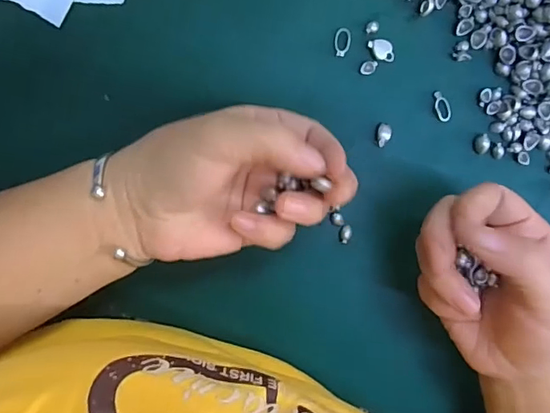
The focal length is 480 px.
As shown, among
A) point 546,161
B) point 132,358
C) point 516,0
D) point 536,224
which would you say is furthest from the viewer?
point 546,161

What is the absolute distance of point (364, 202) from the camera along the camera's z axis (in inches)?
12.12

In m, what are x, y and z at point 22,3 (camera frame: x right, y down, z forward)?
(-0.144, -0.117, 0.281)

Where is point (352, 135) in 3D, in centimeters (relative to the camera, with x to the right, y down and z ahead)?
(5.0, -4.6, 30.2)

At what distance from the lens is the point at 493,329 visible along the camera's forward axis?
0.838ft

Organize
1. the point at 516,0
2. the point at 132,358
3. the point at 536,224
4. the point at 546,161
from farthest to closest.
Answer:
the point at 546,161 > the point at 516,0 > the point at 536,224 > the point at 132,358

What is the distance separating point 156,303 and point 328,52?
18.7cm

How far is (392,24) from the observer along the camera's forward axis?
0.291m

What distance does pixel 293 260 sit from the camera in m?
0.310

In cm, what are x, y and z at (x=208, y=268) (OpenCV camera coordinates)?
(-3.9, 3.6, 31.1)

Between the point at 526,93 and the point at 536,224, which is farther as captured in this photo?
the point at 526,93

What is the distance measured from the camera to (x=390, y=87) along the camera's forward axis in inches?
11.75

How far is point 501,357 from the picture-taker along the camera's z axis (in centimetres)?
25.6

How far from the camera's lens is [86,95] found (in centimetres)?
29.8

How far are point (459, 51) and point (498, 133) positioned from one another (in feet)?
0.198

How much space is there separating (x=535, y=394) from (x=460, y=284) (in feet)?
0.239

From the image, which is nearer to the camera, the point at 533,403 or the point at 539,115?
the point at 533,403

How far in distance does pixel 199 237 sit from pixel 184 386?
0.226ft

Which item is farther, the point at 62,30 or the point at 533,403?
the point at 62,30

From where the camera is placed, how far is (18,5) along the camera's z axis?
0.281m

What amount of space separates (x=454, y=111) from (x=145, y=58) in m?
0.199

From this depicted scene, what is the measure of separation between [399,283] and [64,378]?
0.652 feet

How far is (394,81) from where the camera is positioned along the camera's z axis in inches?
11.72
